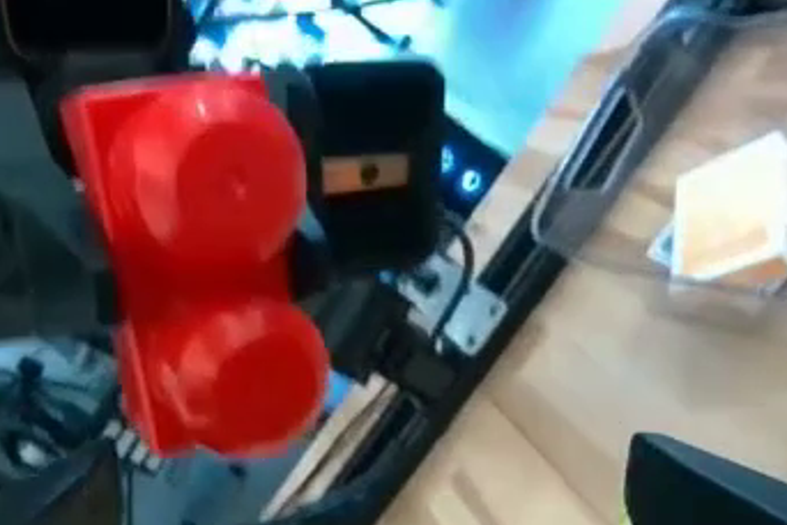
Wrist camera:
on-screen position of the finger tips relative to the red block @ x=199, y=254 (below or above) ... below
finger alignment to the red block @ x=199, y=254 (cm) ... left 3; up 3
